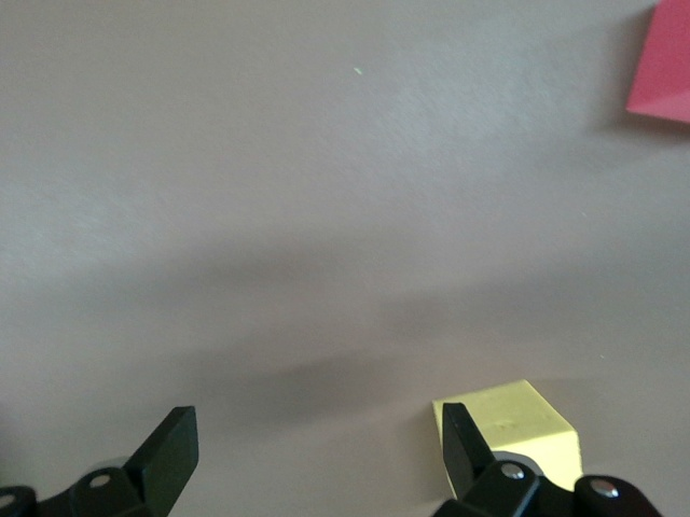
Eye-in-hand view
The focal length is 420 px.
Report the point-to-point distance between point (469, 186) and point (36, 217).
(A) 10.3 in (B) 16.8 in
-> A
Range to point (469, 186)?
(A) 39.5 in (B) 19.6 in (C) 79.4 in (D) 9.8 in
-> D
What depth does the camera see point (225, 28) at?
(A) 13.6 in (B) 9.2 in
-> B
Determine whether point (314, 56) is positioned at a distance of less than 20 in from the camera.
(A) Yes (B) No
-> A
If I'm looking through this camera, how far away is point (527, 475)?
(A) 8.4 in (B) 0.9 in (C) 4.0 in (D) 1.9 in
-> C
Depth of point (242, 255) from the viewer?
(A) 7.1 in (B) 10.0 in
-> B
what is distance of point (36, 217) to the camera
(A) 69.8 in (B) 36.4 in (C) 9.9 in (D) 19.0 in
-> C
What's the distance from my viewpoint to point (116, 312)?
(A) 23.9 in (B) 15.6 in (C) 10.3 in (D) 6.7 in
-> C
